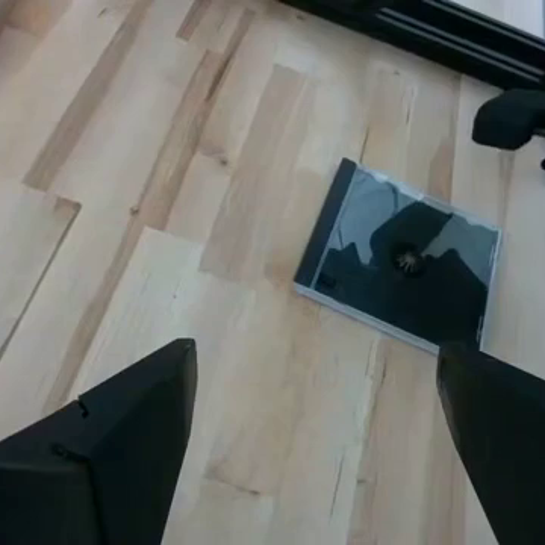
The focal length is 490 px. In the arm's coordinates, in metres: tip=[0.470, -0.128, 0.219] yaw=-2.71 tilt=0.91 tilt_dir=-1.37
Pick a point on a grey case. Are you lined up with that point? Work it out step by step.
Grey case: pixel (400, 253)
Spot straight below the gripper: (195, 483)
Gap right in the picture ~ 0.138 m
Gap up in the picture ~ 0.166 m
Picture right, in the arm's axes = (cos(yaw), sin(yaw)) = (cos(-2.71), sin(-2.71)) = (-0.908, -0.418)
Picture up, in the arm's axes = (-sin(yaw), cos(yaw)) = (0.418, -0.908)
Move = gap right * picture right + gap up * picture up = 0.138 * (-0.908, -0.418) + 0.166 * (0.418, -0.908) = (-0.056, -0.208) m
Target = tip + move = (0.470, -0.128) + (-0.056, -0.208) = (0.414, -0.336) m
Distance to move = sqrt((-0.056)**2 + (-0.208)**2) = 0.215 m
Lined up (within 0.02 m)? 0.215 >= 0.02, so no
